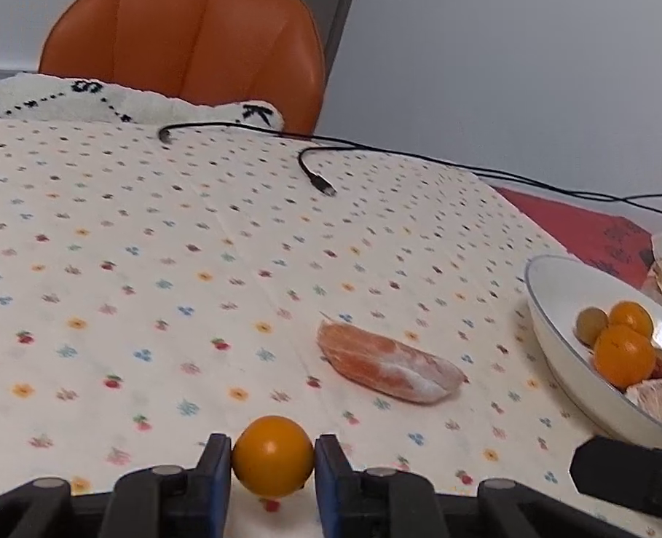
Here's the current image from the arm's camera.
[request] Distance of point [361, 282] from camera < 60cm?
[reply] Yes.
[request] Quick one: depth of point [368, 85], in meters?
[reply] About 1.654m.
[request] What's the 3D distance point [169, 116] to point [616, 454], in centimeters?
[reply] About 78.3cm.
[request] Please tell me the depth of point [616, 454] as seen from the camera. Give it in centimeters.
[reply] About 14.6cm.
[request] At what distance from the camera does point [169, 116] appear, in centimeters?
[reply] About 79.0cm.
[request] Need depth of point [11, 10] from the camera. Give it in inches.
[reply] About 49.1in.
